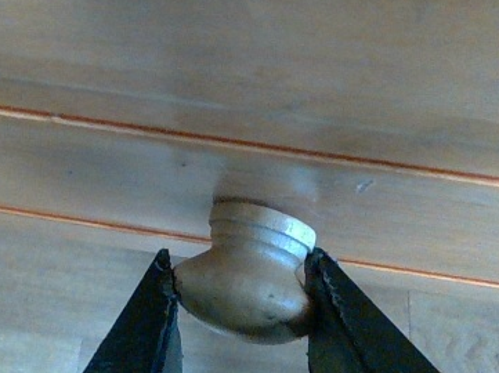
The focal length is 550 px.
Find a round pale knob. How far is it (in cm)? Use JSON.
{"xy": [255, 281], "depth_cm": 8.4}
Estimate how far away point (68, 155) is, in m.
0.083
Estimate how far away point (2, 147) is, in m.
0.083
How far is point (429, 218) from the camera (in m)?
0.084
